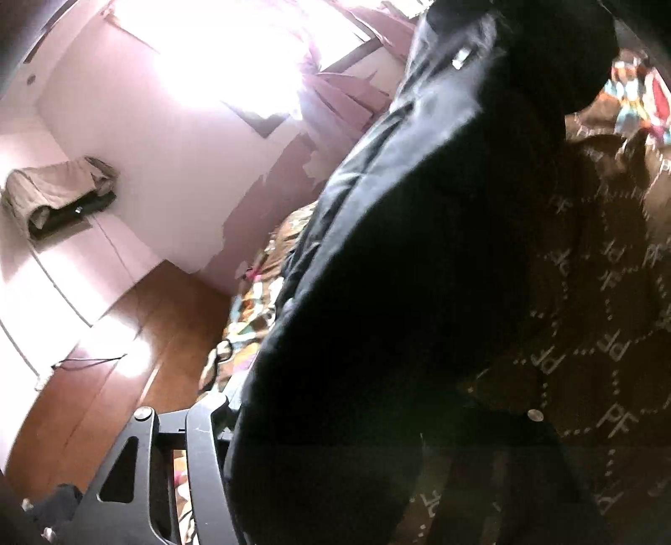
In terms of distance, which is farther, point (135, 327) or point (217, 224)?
point (217, 224)

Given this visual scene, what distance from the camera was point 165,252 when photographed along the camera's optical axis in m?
1.209

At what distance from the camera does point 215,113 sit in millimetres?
951

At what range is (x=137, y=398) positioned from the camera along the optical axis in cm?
53.5

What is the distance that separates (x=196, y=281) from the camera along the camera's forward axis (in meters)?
1.265

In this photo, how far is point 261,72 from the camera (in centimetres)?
85.6

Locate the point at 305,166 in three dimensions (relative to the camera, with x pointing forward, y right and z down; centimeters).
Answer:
(120.3, -16.6, -58.9)

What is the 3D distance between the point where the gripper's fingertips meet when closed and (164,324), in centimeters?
104.2

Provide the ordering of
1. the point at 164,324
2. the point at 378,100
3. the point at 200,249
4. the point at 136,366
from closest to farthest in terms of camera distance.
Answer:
the point at 136,366 < the point at 164,324 < the point at 378,100 < the point at 200,249

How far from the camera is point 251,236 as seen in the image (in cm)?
129.9

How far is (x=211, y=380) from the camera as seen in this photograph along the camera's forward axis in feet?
1.779

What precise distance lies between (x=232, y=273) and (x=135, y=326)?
2.247 ft

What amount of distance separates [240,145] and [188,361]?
1038 mm

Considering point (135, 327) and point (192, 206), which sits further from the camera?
point (192, 206)

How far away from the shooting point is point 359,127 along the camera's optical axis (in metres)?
1.059

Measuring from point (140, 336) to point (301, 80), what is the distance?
134.8 cm

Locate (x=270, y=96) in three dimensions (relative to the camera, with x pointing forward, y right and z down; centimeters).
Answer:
(95.7, -32.8, -89.8)

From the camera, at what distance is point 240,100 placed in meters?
0.958

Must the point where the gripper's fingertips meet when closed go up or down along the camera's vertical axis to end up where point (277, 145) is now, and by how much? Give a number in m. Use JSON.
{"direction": "up", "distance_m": 0.726}

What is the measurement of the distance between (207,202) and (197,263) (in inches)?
14.13

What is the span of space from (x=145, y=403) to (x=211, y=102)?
1315mm

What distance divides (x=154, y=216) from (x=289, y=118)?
35.37 inches

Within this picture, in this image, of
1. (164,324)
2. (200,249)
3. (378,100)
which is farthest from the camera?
(200,249)

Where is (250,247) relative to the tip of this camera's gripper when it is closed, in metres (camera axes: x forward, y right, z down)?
(1.190, -0.474, -0.216)

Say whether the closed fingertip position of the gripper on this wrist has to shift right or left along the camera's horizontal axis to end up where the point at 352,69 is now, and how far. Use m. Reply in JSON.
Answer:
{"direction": "right", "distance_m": 0.079}

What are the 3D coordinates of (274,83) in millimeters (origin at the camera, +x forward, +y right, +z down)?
(913, -304, -949)

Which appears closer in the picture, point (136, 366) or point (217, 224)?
point (136, 366)
